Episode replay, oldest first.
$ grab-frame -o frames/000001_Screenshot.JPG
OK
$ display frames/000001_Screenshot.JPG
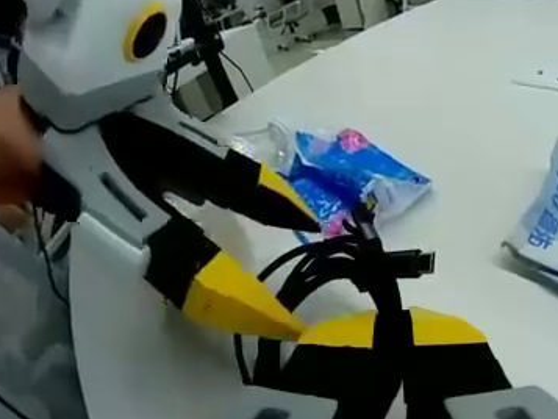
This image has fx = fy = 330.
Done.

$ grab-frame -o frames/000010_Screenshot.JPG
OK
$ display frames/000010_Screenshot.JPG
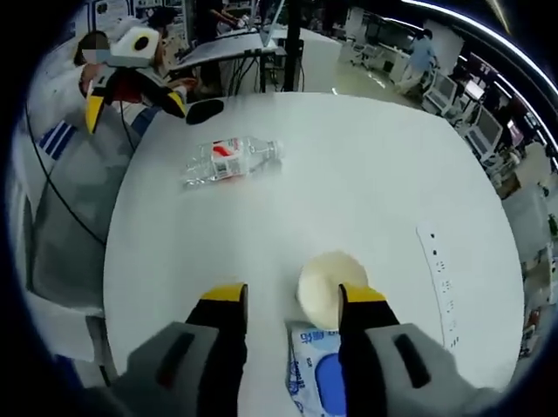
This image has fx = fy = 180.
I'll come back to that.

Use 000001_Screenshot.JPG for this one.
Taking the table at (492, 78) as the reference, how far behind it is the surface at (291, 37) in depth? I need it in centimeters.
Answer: My estimate is 392.6 centimetres.
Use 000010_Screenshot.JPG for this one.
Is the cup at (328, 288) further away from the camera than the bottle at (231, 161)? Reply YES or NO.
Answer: NO
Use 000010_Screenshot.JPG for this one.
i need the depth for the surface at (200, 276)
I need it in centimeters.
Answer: It's 21.0 centimetres away.
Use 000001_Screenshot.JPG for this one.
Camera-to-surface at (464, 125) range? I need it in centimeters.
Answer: 27.5 centimetres, roughly.
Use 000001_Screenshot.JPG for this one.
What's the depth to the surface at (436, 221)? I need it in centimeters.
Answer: 21.5 centimetres or so.
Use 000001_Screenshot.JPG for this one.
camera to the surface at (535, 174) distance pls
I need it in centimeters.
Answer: Its depth is about 19.4 centimetres.
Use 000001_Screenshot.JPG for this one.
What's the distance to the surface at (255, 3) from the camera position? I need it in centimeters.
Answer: 482.1 centimetres, roughly.
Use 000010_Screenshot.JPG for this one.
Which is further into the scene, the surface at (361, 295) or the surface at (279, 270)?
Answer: The more distant is the surface at (279, 270).
